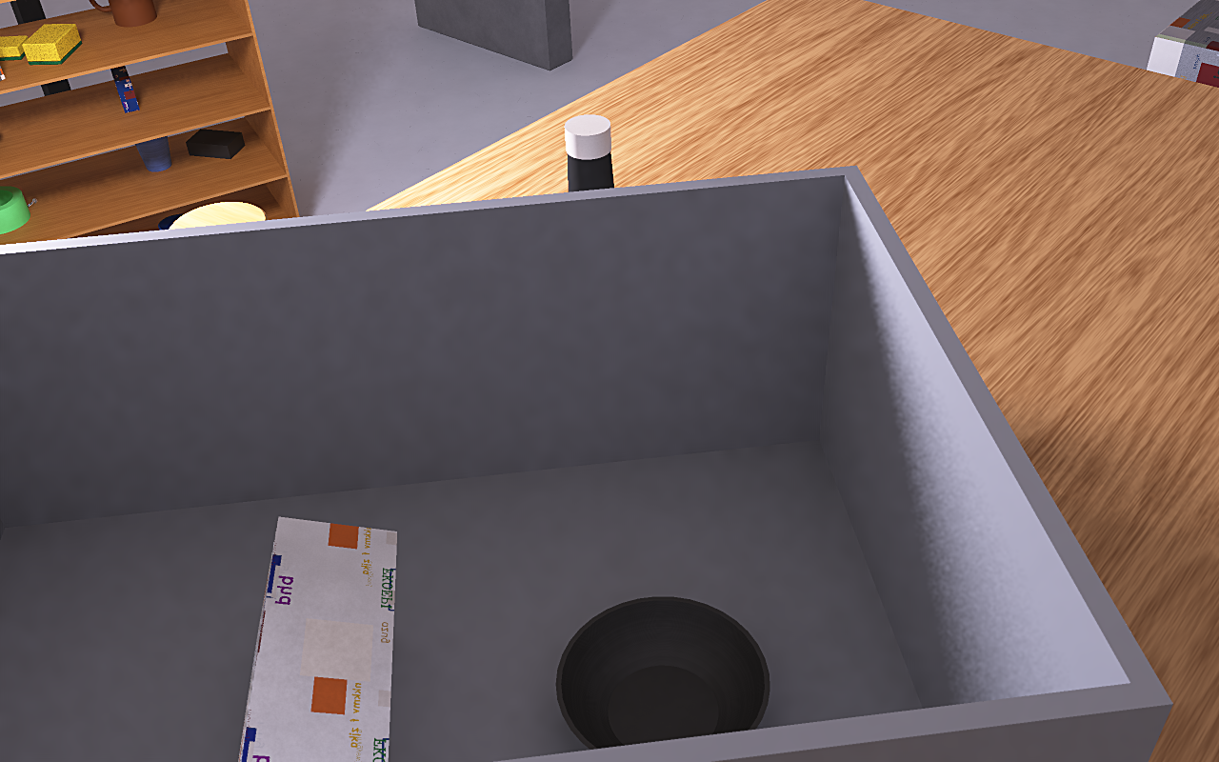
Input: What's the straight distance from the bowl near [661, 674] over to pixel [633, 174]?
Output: A string stretched from the bowl near [661, 674] to pixel [633, 174] would measure 62 centimeters.
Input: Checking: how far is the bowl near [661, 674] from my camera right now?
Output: The photo places the bowl near [661, 674] at a depth of 69 centimeters.
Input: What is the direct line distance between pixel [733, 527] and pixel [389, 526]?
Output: The vector from pixel [733, 527] to pixel [389, 526] has a length of 23 centimeters.
